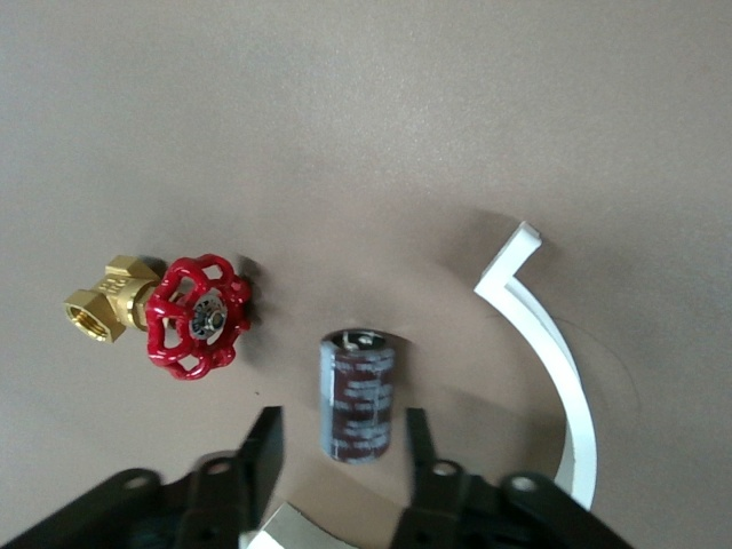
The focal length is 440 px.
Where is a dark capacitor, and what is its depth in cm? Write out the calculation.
Location: (358, 395)
Edge pixels: (357, 329), (357, 463)
Apparent span = 463 - 329 = 134 px
Physical span ≈ 5.2 cm
Depth = focal length * physical span / apparent span = 440 * 5.2 / 134 = 17.1 cm
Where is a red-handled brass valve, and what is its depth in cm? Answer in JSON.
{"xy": [189, 315], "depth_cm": 16.3}
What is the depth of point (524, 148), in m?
0.156
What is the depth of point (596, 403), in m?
0.166
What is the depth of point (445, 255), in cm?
17.2
